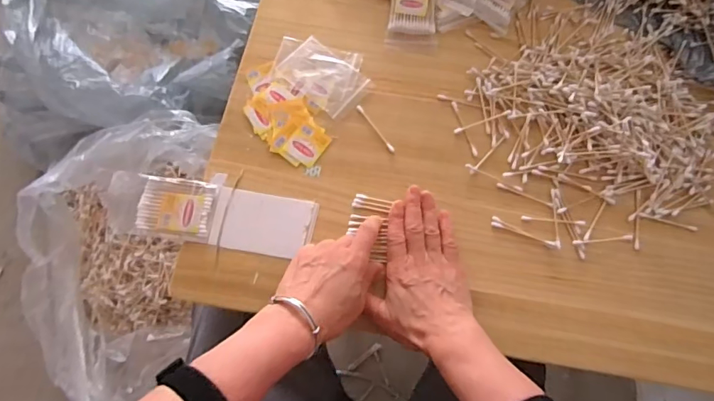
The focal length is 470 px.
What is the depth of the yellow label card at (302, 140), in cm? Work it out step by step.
Opposite edges: (320, 126), (291, 164)
Real span ~ 5.3 cm
Span in pixels = sqrt((320 - 291)**2 + (164 - 126)**2) = 48 px
Distance from the camera = focal length * real span / span in pixels = 470 * 5.3 / 48 = 51.9 cm
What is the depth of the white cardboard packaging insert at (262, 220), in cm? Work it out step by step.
Opposite edges: (213, 216), (312, 233)
Real span ~ 10.2 cm
Span in pixels = sqrt((312 - 213)**2 + (233 - 216)**2) = 100 px
Distance from the camera = focal length * real span / span in pixels = 470 * 10.2 / 100 = 47.9 cm
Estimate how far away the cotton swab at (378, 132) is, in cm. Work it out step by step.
Opposite edges: (356, 104), (394, 154)
Real span ~ 6.9 cm
Span in pixels = sqrt((394 - 356)**2 + (154 - 104)**2) = 63 px
Distance from the camera = focal length * real span / span in pixels = 470 * 6.9 / 63 = 51.5 cm
